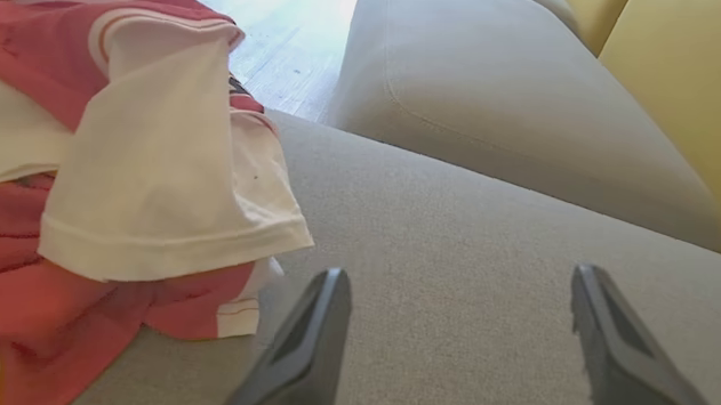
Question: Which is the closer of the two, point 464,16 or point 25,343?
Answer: point 25,343

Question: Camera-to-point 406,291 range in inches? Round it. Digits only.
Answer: 13

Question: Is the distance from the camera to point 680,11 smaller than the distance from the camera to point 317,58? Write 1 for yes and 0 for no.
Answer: 1

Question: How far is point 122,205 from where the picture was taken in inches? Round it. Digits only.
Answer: 9

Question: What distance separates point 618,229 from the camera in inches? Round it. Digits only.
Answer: 19

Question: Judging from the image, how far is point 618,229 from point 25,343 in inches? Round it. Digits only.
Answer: 18

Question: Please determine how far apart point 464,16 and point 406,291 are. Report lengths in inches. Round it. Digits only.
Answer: 34

